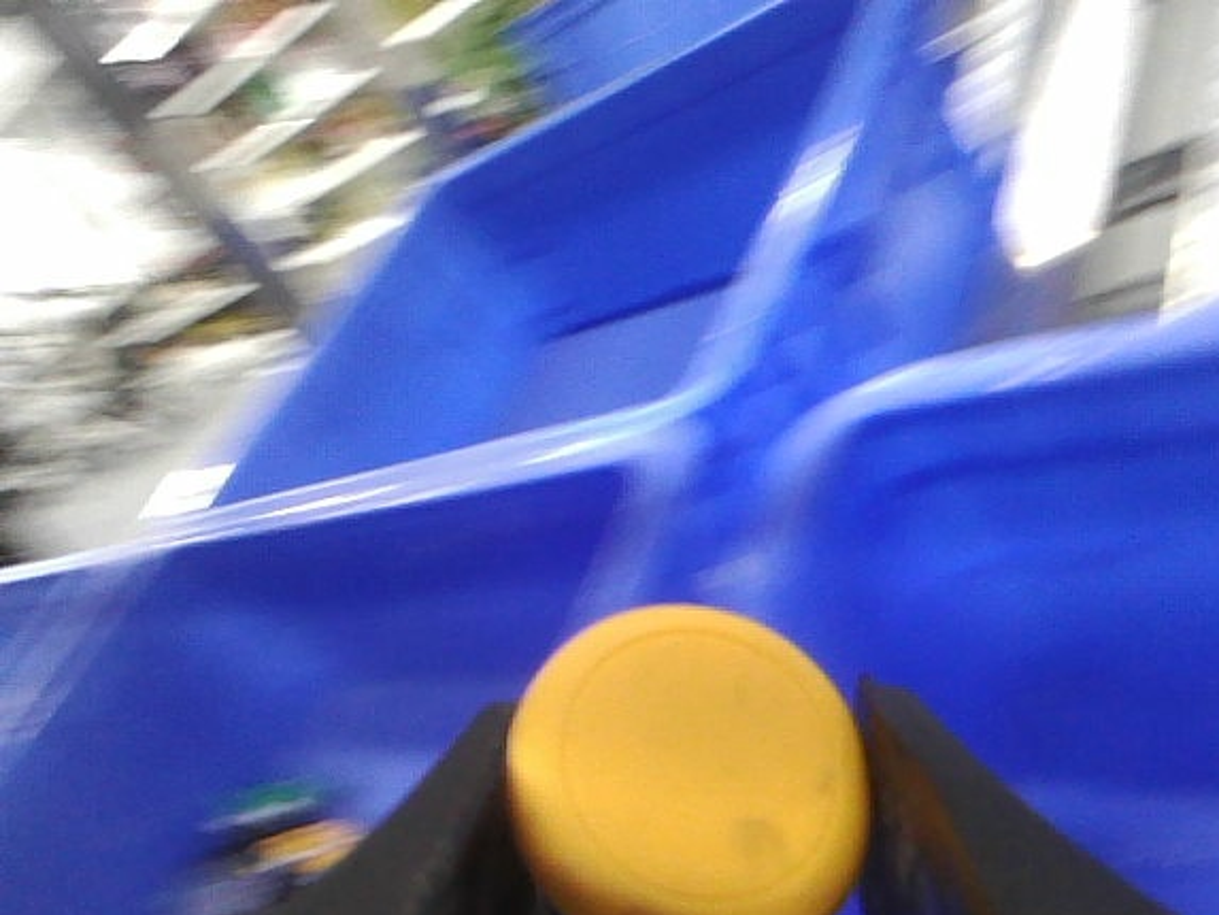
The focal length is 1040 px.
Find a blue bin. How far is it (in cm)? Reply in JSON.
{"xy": [607, 271], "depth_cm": 75.9}
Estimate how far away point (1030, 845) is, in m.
0.08
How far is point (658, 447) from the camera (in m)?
0.35
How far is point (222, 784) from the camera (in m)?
0.64
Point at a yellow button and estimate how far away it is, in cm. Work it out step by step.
Pixel: (688, 760)
Edges: (509, 789), (866, 789)
Size in pixels = 866 - 509 = 357 px
Real size: about 3.4 cm
Distance = focal length * real size / size in pixels = 1040 * 3.4 / 357 = 9.9 cm
